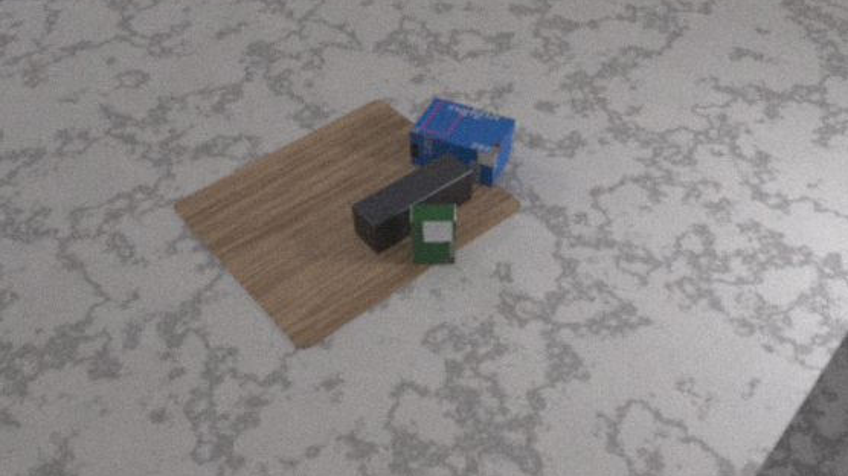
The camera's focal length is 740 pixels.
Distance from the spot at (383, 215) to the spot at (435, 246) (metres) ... 0.06
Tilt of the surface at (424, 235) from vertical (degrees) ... 0
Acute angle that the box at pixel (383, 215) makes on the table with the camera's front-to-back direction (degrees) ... 53
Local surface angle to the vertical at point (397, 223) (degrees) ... 1
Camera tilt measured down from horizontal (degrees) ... 47
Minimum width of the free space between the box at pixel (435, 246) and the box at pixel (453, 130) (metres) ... 0.10
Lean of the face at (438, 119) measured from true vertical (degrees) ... 90
